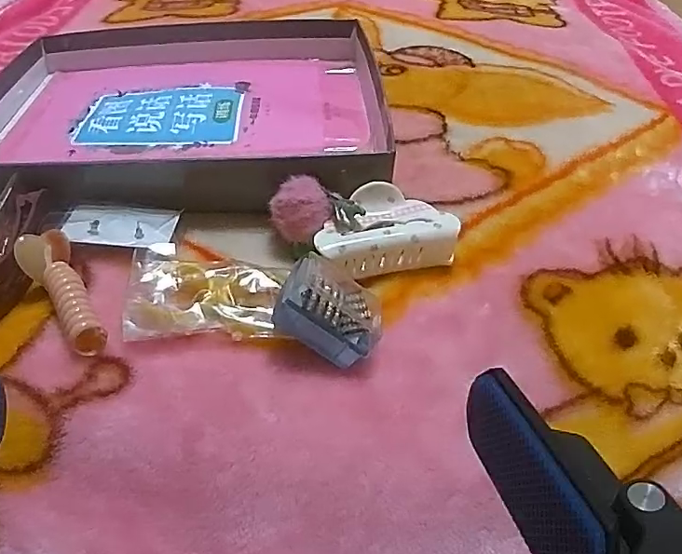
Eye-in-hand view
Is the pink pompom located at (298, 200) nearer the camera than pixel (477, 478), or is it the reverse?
pixel (477, 478)

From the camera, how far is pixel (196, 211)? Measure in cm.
approximately 31.9 centimetres

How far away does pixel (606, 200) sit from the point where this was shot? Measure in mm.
approximately 351 millimetres

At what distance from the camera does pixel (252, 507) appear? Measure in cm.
approximately 20.6 centimetres

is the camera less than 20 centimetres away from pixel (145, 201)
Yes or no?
no

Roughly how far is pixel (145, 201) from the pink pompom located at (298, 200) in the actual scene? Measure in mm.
approximately 93 millimetres

